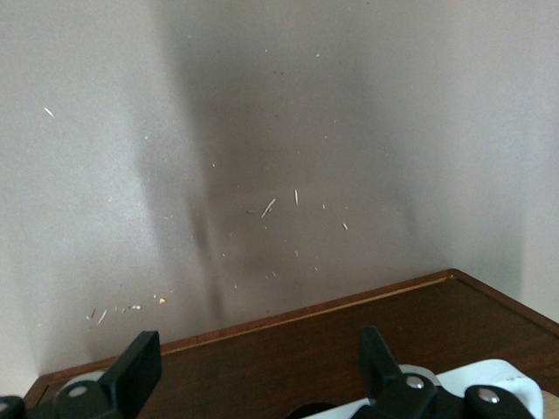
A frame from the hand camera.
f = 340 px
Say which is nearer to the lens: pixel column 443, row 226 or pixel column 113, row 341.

pixel column 113, row 341

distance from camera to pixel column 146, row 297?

24.7 cm

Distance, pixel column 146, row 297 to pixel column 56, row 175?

10.2 cm

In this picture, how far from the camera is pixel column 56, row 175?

21.5 cm

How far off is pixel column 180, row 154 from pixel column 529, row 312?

26.6 cm

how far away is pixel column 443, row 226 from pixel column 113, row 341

28.1 cm

